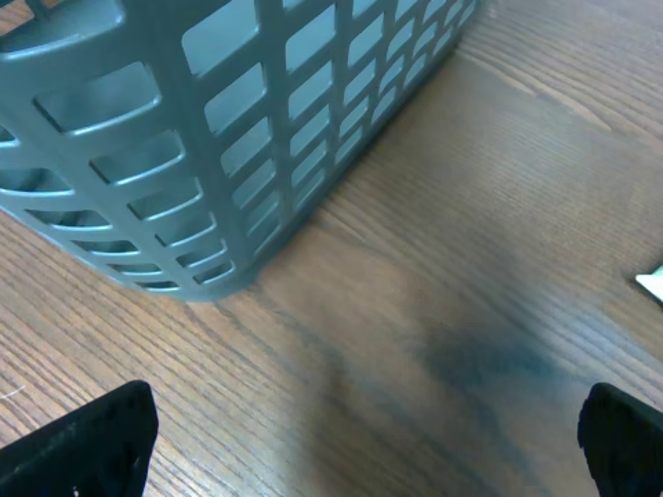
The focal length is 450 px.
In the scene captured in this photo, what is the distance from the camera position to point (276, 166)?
179mm

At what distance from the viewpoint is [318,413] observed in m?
0.22

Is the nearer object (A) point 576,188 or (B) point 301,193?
(B) point 301,193

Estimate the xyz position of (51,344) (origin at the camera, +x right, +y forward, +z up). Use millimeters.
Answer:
(-146, 244, -50)

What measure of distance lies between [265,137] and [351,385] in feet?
0.43

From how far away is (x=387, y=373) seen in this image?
231 millimetres

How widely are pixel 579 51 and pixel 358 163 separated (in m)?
0.22

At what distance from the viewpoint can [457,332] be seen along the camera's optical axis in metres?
0.24

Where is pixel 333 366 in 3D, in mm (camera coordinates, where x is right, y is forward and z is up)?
(1, 234, -61)

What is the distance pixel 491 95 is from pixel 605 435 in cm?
29.2

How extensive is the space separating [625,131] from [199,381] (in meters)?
0.33

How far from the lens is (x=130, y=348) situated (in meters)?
0.24

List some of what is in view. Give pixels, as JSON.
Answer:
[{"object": "basket wall", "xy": [265, 124]}]

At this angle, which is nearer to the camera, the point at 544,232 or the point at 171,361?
the point at 171,361

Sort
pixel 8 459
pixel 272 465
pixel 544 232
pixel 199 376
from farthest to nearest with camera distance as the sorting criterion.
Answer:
pixel 544 232
pixel 199 376
pixel 272 465
pixel 8 459

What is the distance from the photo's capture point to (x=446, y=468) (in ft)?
0.69

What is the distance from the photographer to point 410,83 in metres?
0.28

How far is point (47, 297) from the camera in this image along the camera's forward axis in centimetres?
25.6
